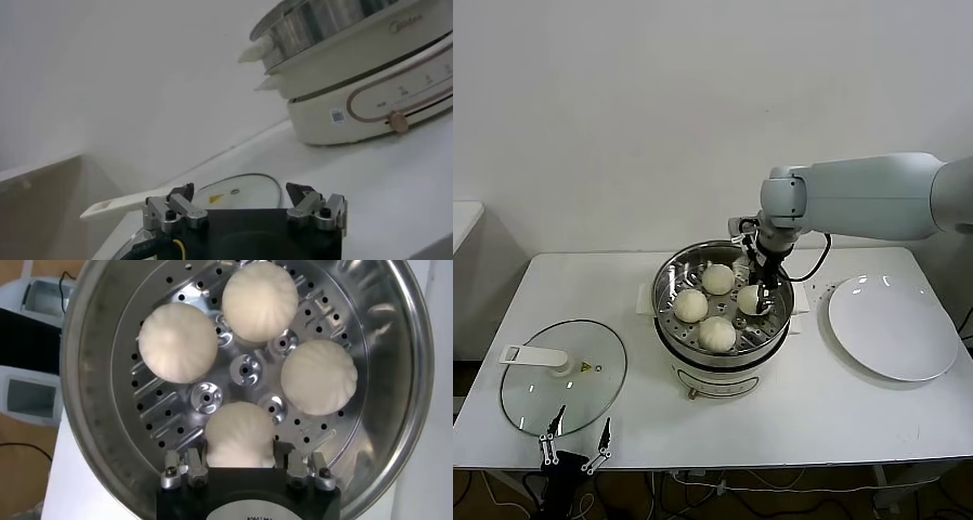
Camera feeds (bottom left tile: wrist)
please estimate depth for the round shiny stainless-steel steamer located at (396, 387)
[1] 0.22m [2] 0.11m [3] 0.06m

[1]

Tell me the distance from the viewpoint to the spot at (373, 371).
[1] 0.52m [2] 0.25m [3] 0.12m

[2]

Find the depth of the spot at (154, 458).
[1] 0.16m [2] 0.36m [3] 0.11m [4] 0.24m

[4]

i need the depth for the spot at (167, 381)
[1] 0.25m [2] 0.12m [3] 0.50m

[1]

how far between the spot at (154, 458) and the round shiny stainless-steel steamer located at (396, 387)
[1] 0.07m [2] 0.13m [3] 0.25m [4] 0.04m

[3]

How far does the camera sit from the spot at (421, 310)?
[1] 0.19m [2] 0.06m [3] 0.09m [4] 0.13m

[1]

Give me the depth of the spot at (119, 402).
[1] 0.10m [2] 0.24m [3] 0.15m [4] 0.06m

[2]

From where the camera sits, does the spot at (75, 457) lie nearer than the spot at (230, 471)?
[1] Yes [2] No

[2]

